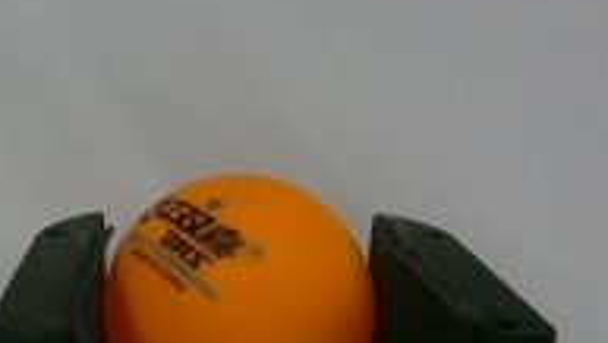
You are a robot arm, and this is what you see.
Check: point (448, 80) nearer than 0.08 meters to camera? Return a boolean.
false

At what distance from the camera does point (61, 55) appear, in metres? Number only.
0.140

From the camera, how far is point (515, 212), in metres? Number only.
0.146

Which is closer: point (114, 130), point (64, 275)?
point (64, 275)

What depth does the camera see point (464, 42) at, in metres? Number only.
0.168

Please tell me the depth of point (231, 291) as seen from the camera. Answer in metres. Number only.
0.070

